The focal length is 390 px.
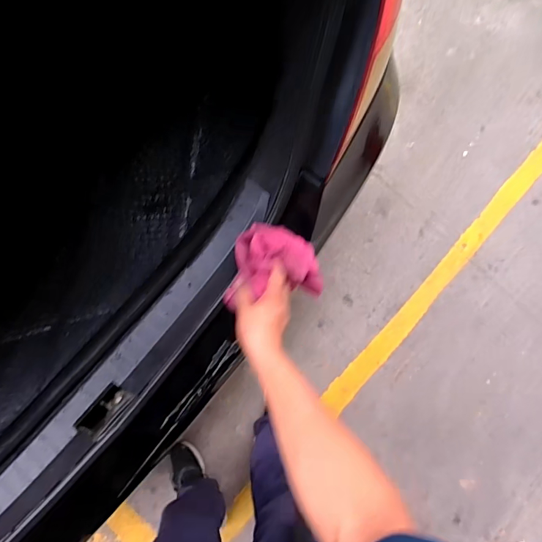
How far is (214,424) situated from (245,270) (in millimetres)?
864

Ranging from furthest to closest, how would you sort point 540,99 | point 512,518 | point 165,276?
1. point 540,99
2. point 512,518
3. point 165,276

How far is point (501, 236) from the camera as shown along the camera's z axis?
135.1 centimetres

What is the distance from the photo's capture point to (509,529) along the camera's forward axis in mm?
1272

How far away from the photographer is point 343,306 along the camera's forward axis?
4.334ft

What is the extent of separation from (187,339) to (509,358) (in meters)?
1.224

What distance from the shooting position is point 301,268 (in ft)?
1.853

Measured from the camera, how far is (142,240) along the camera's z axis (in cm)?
77.2

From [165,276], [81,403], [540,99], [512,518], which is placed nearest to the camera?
[81,403]

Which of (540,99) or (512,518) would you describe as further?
(540,99)

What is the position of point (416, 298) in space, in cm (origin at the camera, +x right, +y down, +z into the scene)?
(49.4, 9.4, 132.8)

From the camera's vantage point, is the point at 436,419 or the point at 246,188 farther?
the point at 436,419

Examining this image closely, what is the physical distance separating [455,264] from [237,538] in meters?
1.112

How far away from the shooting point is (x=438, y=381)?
1.322 m

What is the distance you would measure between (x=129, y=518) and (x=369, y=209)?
1.251m

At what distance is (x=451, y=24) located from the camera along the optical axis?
4.752 ft

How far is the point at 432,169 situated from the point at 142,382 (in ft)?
3.990

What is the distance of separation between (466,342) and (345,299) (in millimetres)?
439

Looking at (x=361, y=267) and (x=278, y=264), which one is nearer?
(x=278, y=264)

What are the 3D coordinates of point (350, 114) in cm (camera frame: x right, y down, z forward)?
(10.1, -19.7, 49.5)

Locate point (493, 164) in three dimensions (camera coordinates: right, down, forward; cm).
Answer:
(79.3, -37.9, 140.1)

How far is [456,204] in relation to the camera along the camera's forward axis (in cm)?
137.5

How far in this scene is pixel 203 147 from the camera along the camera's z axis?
800mm
